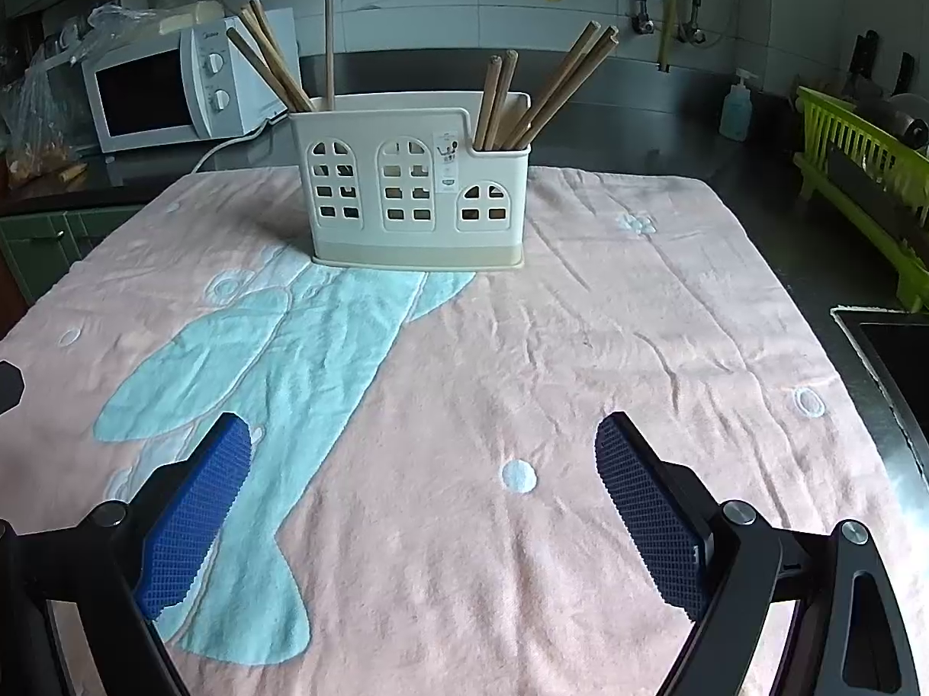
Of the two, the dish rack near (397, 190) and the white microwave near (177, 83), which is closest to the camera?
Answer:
dish rack
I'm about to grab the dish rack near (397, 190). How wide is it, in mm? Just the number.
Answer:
188
